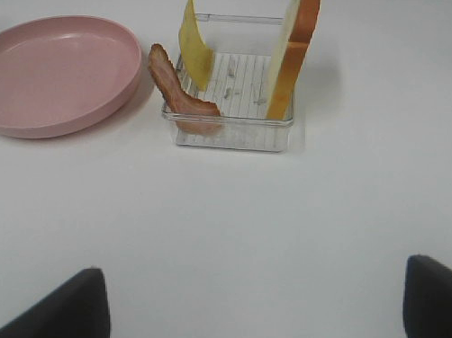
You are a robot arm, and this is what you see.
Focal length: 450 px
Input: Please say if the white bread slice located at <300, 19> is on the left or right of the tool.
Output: right
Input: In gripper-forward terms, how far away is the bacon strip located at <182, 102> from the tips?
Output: 35.5 centimeters
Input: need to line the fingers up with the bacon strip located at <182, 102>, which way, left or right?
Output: left
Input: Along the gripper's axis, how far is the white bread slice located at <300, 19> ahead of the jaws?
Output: 33.9 centimeters
